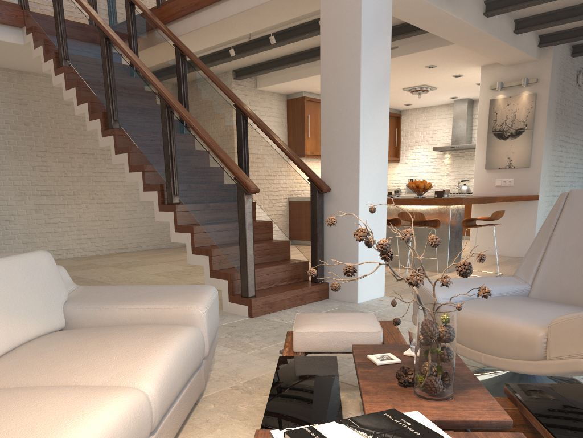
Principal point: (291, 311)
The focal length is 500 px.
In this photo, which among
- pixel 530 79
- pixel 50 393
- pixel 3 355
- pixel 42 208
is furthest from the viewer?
pixel 42 208

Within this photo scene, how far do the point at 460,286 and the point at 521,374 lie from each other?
566mm

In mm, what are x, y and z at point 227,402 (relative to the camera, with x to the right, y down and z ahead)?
(-317, 451, 2455)

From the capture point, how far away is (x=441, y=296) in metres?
2.62

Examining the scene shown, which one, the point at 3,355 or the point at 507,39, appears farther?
the point at 507,39

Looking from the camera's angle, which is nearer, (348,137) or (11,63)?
(348,137)

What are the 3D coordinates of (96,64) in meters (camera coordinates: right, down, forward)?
(-2.04, -2.58, 5.20)

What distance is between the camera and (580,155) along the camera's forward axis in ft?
27.6

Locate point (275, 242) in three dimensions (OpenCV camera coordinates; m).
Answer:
(-0.16, -0.68, 4.89)

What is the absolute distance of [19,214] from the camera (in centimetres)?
774

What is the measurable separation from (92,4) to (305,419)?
7295mm

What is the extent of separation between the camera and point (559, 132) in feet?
24.4

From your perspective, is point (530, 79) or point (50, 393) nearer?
point (50, 393)

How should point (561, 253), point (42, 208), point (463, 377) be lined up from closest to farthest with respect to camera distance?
point (463, 377) < point (561, 253) < point (42, 208)

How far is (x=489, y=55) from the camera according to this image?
659cm

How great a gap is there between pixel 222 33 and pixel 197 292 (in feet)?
15.2

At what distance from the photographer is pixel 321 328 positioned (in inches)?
88.1

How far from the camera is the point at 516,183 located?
7397 mm

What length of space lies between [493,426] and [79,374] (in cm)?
134

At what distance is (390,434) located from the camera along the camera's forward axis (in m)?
1.14

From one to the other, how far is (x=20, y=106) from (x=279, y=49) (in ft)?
13.1

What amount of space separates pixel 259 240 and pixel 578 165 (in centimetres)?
642

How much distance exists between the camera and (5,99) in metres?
7.37
